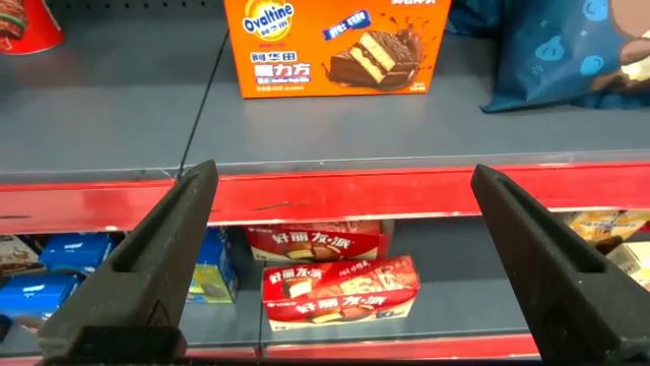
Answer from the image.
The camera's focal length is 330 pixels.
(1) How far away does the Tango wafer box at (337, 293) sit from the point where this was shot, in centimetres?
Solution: Depth: 49.6 centimetres.
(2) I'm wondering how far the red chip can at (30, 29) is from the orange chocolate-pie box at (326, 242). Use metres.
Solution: Approximately 0.484 metres.
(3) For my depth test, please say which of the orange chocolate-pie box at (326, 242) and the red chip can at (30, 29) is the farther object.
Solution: I think the orange chocolate-pie box.
